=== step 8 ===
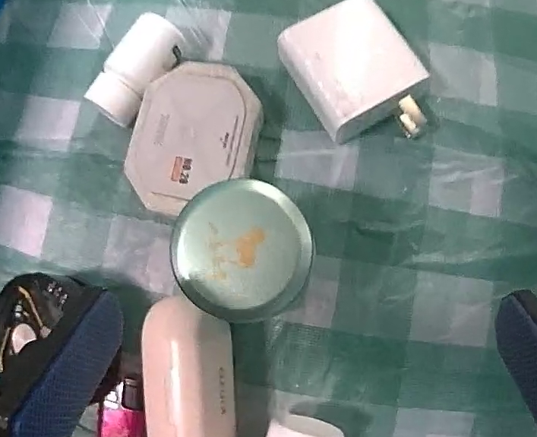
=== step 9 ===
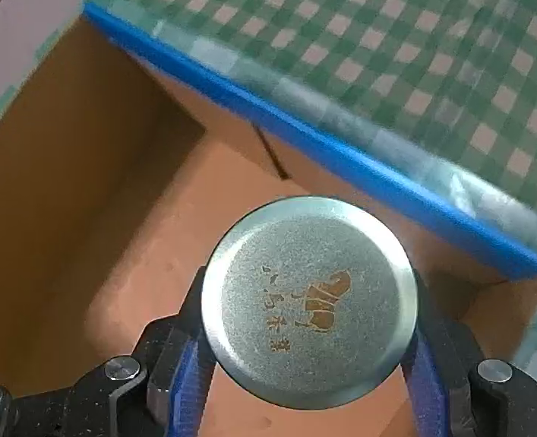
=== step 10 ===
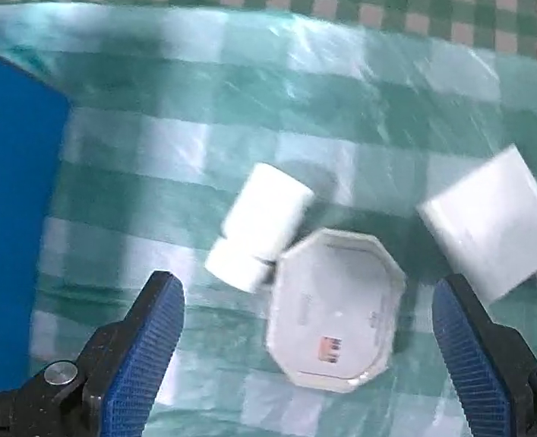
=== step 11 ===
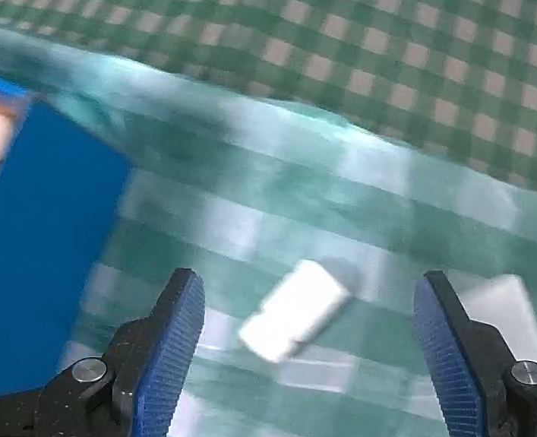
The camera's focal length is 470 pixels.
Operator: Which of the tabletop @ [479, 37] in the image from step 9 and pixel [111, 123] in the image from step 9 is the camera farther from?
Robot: The tabletop @ [479, 37] in the image from step 9.
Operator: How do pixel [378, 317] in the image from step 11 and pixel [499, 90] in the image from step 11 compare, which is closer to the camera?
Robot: Pixel [378, 317] in the image from step 11.
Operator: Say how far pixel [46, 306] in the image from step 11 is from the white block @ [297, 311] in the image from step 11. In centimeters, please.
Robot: 12.8cm.
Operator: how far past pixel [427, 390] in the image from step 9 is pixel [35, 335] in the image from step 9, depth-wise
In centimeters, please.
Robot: 20.5cm.
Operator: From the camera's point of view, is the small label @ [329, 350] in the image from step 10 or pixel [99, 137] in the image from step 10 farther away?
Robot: Pixel [99, 137] in the image from step 10.
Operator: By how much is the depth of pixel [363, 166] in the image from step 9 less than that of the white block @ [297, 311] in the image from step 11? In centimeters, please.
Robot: 7.6cm.
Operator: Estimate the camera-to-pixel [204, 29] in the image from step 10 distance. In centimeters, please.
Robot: 22.0cm.
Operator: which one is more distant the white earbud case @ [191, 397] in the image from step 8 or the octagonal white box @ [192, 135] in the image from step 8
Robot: The octagonal white box.
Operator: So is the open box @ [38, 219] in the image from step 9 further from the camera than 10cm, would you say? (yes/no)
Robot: Yes.
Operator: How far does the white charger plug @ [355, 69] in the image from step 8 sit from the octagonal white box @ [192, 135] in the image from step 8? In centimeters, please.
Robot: 7.3cm.
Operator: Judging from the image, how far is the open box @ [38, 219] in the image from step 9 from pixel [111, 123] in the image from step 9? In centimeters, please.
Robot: 7.0cm.
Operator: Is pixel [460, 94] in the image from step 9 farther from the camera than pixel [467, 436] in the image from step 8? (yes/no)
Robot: Yes.
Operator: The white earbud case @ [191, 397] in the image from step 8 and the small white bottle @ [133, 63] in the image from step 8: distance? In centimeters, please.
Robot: 14.2cm.
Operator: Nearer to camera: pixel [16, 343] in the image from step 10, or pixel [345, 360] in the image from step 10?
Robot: Pixel [345, 360] in the image from step 10.
